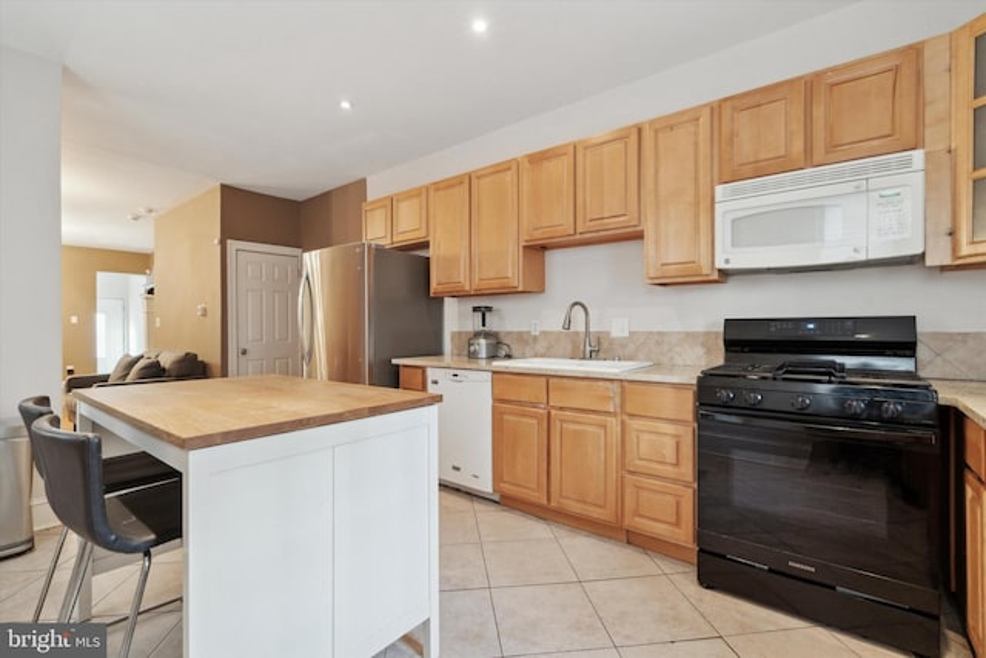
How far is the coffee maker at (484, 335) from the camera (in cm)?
340.8
